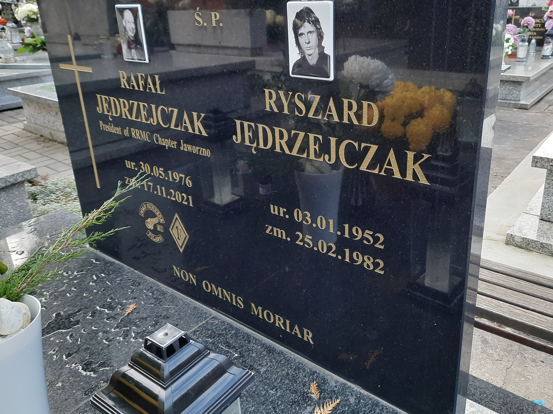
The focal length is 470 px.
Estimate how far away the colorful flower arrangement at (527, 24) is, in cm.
530.0
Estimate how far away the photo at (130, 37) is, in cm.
103.1
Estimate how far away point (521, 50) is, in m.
4.940
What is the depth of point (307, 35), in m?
0.748
